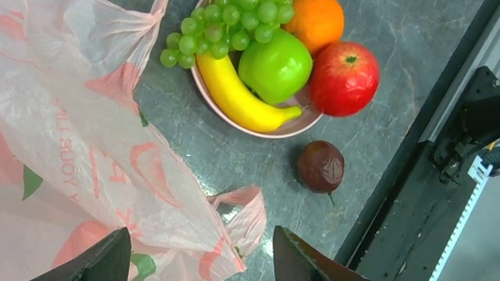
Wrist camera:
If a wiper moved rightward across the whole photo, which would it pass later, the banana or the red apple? the red apple
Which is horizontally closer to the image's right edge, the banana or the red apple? the red apple
